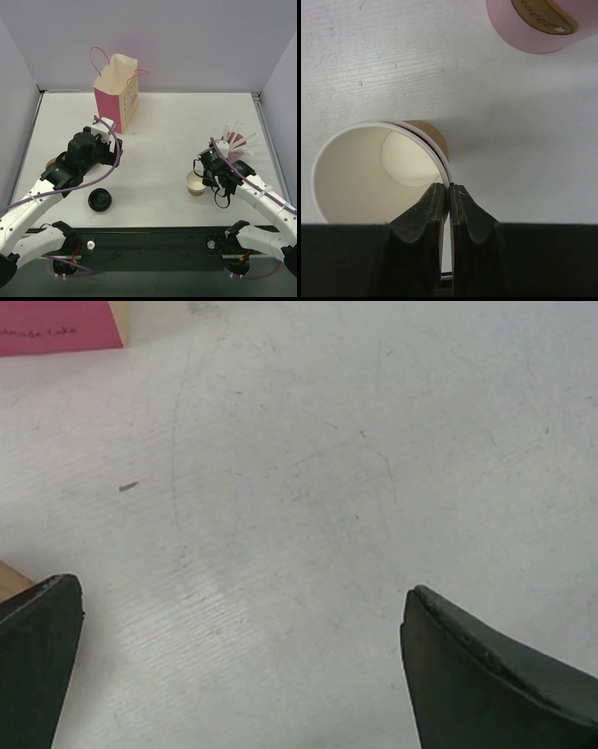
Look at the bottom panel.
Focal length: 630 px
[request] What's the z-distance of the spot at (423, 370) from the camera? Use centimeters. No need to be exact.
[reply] The camera is 40 cm from the spot at (423, 370).
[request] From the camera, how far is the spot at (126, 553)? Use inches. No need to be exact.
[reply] Maybe 14 in.
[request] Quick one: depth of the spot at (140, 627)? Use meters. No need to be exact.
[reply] Depth: 0.35 m.
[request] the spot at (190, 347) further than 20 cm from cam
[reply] yes
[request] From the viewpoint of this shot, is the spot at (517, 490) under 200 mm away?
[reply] no
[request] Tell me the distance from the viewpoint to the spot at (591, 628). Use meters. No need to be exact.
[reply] That's 0.37 m.
